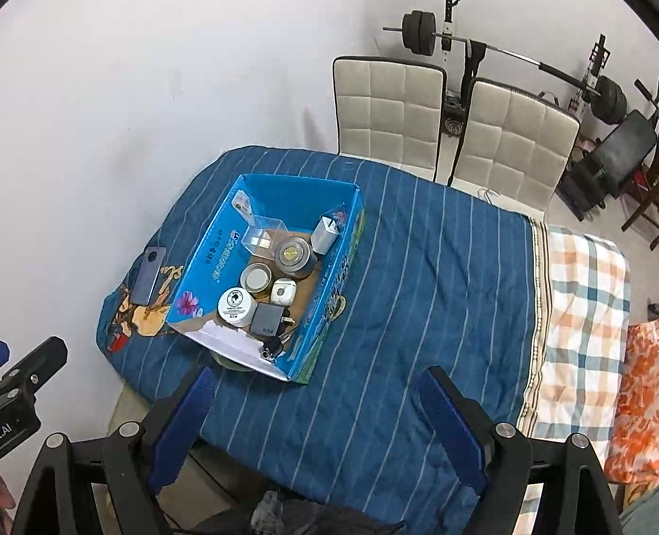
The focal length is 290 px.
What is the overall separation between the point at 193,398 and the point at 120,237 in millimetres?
693

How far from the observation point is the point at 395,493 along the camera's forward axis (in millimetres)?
356

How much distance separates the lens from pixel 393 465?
1.245 feet

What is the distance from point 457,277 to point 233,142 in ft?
2.53

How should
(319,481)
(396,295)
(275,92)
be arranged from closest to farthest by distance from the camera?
(319,481) → (396,295) → (275,92)

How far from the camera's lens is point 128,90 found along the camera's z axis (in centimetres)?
46.1

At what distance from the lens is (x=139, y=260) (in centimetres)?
64.4

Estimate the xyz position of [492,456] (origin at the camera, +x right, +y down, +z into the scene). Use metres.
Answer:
(0.047, 0.052, 0.060)

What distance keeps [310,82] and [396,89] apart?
1.503 feet

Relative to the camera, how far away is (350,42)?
1.29m

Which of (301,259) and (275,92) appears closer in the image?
(301,259)

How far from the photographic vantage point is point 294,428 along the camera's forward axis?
429mm

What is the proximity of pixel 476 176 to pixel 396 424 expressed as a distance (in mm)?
933

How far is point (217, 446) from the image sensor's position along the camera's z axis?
1.411 ft

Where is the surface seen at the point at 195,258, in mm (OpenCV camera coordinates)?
(-243, -19, 495)

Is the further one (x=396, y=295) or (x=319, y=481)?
(x=396, y=295)

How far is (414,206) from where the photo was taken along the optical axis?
1.956ft

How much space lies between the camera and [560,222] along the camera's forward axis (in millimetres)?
1346

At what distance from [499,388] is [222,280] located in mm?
546

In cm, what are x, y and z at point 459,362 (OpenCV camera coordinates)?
(21.9, 15.5, 43.6)

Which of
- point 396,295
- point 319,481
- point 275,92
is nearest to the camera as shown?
point 319,481

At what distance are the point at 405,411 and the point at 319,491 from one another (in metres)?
0.20

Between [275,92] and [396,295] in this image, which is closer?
[396,295]
